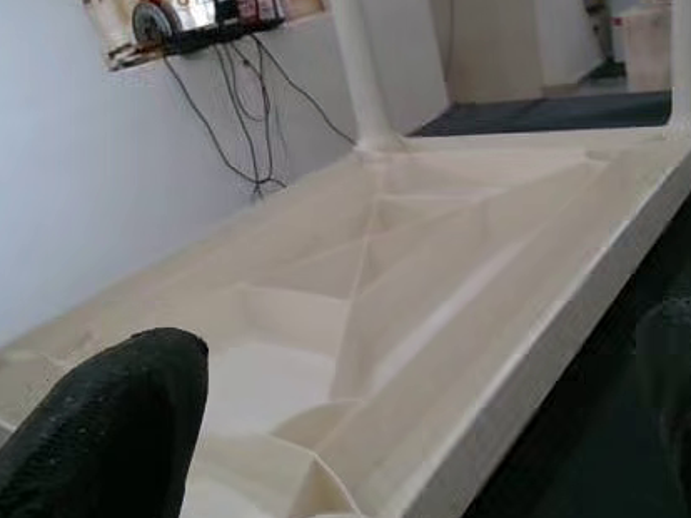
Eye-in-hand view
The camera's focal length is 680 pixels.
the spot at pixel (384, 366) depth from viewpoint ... 13.9 inches
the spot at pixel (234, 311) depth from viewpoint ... 17.7 inches
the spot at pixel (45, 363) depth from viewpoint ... 17.2 inches
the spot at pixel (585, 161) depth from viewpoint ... 20.8 inches
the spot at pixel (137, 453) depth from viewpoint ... 3.0 inches
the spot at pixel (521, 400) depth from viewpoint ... 11.4 inches
